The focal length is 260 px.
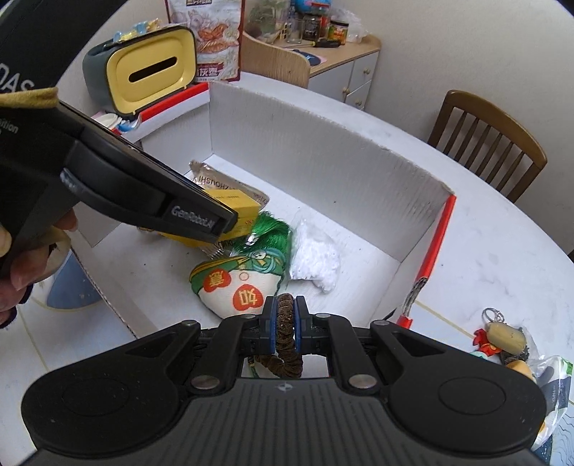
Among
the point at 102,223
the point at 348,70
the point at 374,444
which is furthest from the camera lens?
the point at 348,70

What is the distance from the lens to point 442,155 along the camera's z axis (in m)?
0.401

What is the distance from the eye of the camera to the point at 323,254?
0.760 ft

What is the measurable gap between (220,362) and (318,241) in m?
0.182

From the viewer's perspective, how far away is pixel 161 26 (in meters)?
0.302

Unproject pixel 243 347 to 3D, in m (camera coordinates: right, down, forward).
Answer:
(-0.014, 0.037, 0.084)

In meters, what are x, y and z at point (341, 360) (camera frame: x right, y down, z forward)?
(0.015, 0.032, 0.063)

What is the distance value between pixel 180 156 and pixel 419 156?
1.193ft

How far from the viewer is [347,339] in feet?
0.248

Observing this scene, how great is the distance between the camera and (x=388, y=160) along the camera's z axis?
0.202 meters

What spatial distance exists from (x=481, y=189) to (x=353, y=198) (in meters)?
0.301

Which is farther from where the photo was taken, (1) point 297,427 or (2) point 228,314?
(2) point 228,314

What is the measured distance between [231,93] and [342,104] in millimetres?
286

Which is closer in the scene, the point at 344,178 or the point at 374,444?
the point at 374,444

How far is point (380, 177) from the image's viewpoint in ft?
0.713

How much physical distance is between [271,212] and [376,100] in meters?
0.975

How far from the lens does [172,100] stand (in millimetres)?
229

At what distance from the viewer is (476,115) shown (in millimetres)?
667

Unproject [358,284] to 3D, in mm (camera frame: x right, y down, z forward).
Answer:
(74, 45, 249)

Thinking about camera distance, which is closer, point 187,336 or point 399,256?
point 187,336

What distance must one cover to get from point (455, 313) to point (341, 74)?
0.662 meters

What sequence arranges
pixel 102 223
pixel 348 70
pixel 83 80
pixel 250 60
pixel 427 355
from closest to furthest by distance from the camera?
pixel 427 355 → pixel 102 223 → pixel 83 80 → pixel 250 60 → pixel 348 70

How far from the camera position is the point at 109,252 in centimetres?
24.1
